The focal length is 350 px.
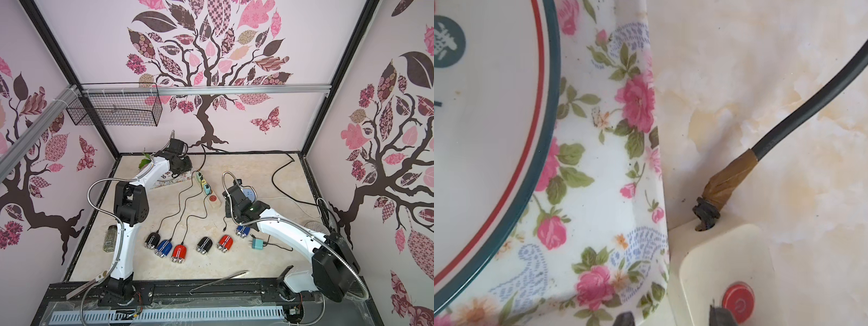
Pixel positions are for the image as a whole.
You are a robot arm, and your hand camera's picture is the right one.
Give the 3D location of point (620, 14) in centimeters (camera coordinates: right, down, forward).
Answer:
(-1.3, -6.5, 15.8)

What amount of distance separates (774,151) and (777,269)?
0.06 meters

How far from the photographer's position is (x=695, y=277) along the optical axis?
154 mm

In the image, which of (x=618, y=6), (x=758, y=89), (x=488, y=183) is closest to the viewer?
(x=488, y=183)

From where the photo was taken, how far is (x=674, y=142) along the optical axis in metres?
0.18

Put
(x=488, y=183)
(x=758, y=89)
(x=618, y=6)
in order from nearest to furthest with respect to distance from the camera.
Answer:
(x=488, y=183), (x=618, y=6), (x=758, y=89)

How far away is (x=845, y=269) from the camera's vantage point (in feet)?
0.70

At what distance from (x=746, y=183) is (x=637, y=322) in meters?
0.09

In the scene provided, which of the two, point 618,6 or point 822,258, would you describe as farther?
point 822,258

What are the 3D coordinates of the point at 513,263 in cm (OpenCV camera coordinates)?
(-5.8, 4.0, 15.5)

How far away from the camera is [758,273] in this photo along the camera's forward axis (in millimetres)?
162

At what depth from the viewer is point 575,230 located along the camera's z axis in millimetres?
161

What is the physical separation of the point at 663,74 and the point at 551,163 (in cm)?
6.8

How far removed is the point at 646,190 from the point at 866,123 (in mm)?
155

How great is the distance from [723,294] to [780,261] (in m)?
0.06

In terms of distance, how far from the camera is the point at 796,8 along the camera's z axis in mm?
197

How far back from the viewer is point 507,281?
15.4cm

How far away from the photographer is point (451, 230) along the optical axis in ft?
0.43

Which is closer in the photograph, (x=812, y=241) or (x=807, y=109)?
(x=807, y=109)

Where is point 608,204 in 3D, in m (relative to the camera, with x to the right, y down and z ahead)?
(-0.019, 0.018, 0.166)

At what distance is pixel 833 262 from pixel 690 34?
155 mm

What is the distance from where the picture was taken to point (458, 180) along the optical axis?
0.14m

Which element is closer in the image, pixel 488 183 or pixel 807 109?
pixel 488 183
